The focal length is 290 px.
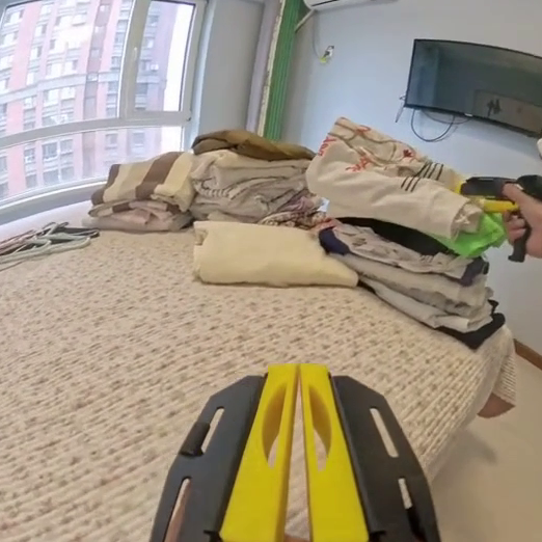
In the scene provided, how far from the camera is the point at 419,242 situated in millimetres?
573

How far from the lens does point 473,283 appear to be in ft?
1.795

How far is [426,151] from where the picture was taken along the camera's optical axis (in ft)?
7.133

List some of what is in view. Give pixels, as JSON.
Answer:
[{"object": "bed", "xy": [62, 397]}, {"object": "window", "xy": [83, 90]}]

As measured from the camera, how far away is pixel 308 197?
3.583 feet

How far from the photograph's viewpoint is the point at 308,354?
44.4cm

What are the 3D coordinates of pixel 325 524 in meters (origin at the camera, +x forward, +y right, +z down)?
(0.049, 0.012, 0.057)

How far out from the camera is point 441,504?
75.1cm

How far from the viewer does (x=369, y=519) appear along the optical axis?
0.049 meters

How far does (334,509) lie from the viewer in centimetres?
5.3
